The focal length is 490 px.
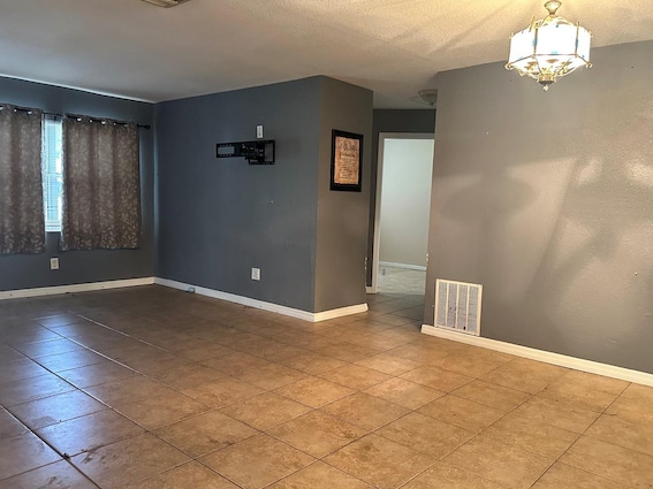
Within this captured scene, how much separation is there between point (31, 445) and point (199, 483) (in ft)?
2.85

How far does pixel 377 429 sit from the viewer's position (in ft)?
8.15

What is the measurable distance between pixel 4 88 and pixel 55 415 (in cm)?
394

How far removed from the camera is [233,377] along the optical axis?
316 cm

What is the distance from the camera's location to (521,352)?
373cm

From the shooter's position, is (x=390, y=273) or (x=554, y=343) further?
(x=390, y=273)

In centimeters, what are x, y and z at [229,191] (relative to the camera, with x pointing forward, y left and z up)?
(540, 105, 57)

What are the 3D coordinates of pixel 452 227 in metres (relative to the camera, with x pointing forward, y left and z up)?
(4.10, -1.05, 0.14)

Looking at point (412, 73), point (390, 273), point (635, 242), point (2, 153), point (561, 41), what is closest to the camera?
point (561, 41)

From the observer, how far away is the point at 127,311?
484cm

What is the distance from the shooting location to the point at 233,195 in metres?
5.36

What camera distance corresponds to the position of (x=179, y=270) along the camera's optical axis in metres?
6.11

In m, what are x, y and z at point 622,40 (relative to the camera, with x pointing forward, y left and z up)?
(3.17, -1.92, 1.32)

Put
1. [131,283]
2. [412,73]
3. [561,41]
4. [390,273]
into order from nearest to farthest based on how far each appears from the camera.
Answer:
[561,41] → [412,73] → [131,283] → [390,273]

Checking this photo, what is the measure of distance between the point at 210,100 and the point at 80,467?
14.1 ft

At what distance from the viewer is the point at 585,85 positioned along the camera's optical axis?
3.38 metres

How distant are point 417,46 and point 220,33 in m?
1.35

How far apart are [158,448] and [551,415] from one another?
2058mm

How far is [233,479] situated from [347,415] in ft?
2.58

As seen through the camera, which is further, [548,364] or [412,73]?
[412,73]

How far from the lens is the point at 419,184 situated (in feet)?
28.3

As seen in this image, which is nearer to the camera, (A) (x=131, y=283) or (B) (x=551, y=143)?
(B) (x=551, y=143)

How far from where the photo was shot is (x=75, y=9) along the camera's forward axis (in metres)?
3.03
